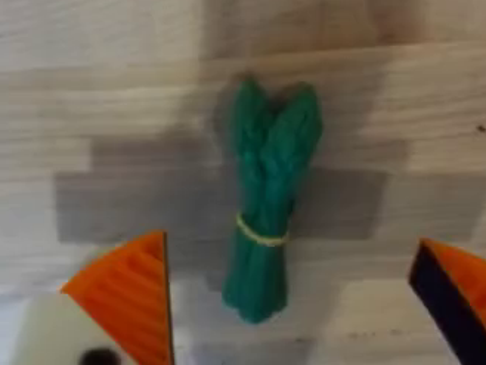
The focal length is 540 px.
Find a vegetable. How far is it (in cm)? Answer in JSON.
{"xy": [265, 198], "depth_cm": 19.8}
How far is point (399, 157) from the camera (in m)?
0.22
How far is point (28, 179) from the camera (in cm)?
21.3
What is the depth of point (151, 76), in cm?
19.5
